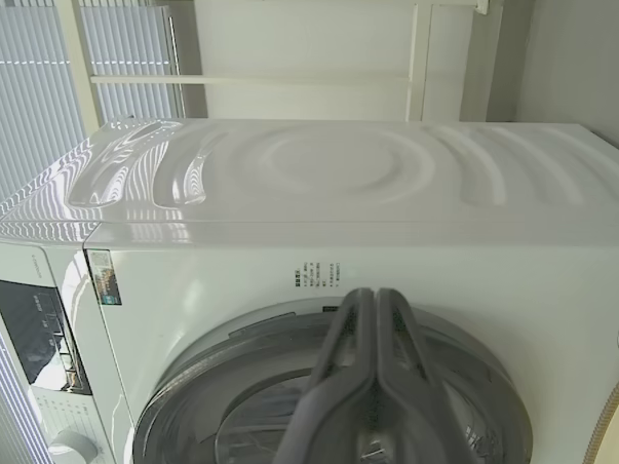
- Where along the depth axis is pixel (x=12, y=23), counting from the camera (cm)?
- Around 128.2 cm.
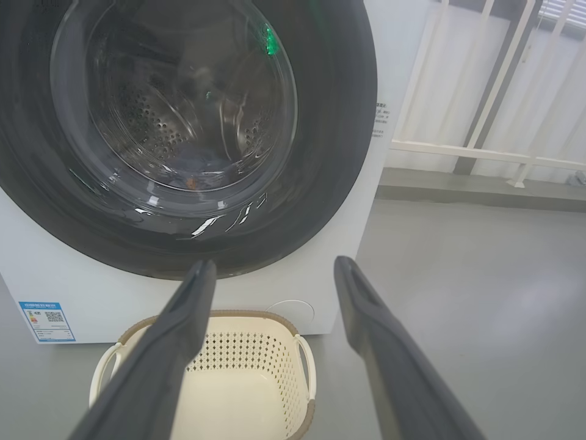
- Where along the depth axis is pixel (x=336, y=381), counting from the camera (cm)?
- Around 56.1 cm.
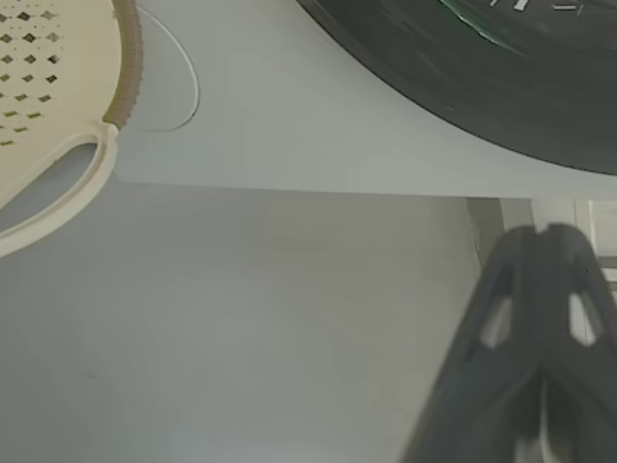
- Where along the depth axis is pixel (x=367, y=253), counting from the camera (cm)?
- Around 109.1 cm.
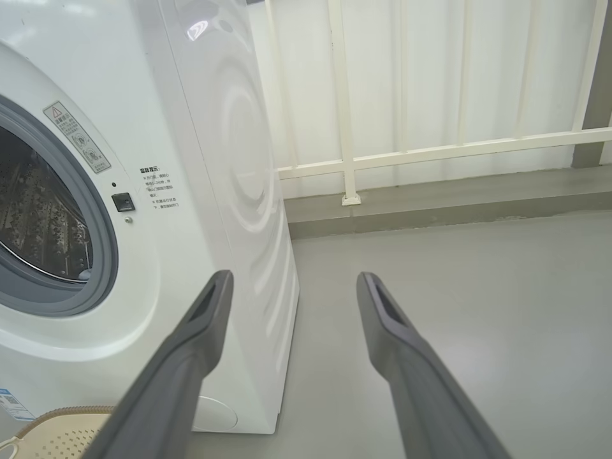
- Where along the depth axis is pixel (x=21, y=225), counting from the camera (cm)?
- Around 51.5 cm.
